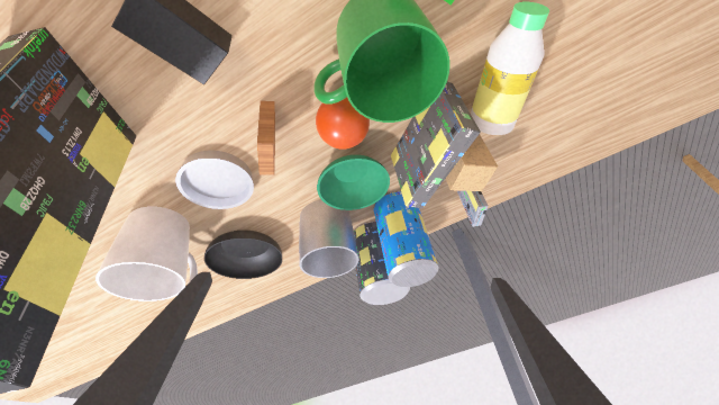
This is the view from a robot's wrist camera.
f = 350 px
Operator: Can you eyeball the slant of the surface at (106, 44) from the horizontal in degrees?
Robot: 0 degrees
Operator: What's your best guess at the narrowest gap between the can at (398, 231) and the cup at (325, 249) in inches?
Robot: 1.3 inches
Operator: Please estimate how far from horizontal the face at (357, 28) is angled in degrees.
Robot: 89 degrees
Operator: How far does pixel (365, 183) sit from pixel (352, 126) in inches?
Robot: 5.3 inches
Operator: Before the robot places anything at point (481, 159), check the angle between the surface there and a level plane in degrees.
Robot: 90 degrees
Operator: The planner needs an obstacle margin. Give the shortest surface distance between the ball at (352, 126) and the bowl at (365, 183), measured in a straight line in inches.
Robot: 0.8 inches
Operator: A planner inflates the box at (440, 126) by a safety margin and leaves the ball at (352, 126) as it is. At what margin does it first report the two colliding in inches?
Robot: 2.3 inches
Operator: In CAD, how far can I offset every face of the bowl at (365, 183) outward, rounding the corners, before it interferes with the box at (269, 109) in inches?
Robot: 2.4 inches
